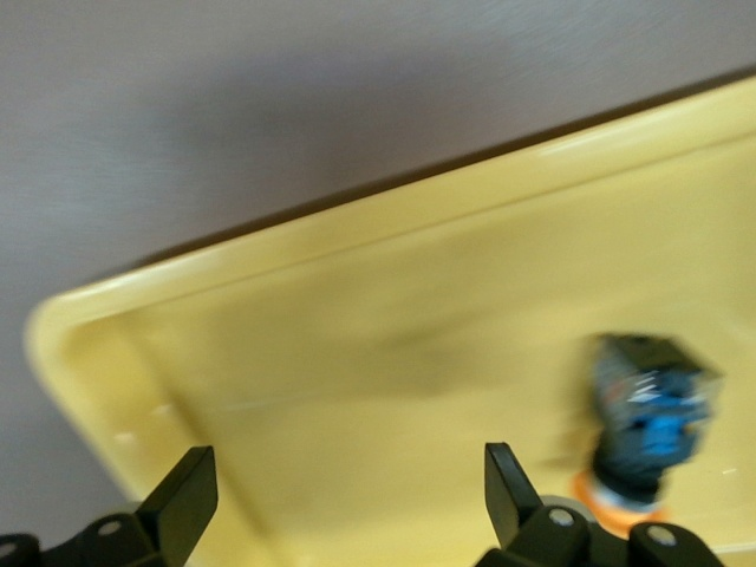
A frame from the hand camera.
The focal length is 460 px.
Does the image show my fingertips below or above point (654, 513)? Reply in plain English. The fingertips appear above point (654, 513) in the image.
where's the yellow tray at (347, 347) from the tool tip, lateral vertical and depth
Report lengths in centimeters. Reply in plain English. In the tool frame, the yellow tray is offset from the fingertips by 0.4 centimetres left, 2.5 centimetres up and 5.0 centimetres forward.
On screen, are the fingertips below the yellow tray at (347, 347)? Yes.
